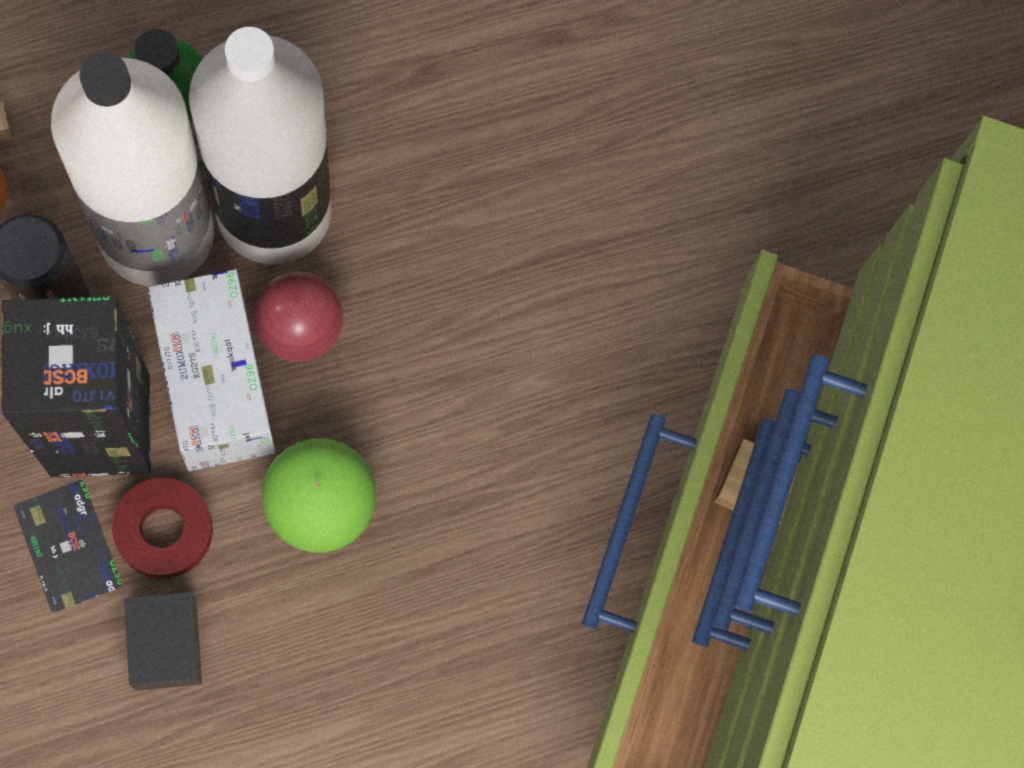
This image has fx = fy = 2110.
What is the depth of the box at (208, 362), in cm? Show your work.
Real size ≈ 13.8 cm
Edge pixels: (191, 278), (229, 462)
Size in the image = √((229 − 191)² + (462 − 278)²) = 188 px
Distance = focal length × real size / size in the image = 2110 × 13.8 / 188 = 154.9 cm
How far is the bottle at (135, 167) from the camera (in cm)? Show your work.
Real size ≈ 8.4 cm
Edge pixels: (72, 183), (196, 152)
Size in the image = √((196 − 72)² + (183 − 152)²) = 128 px
Distance = focal length × real size / size in the image = 2110 × 8.4 / 128 = 138.5 cm
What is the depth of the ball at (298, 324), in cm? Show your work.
Real size ≈ 6.5 cm
Edge pixels: (298, 272), (298, 361)
Size in the image = 361 − 272 = 89 px
Distance = focal length × real size / size in the image = 2110 × 6.5 / 89 = 154.1 cm
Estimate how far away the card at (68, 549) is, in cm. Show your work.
Real size ≈ 8.5 cm
Edge pixels: (47, 492), (87, 599)
Size in the image = √((87 − 47)² + (599 − 492)²) = 114 px
Distance = focal length × real size / size in the image = 2110 × 8.5 / 114 = 157.3 cm
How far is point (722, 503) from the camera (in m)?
1.471
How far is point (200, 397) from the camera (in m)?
1.503
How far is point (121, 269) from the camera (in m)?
1.573
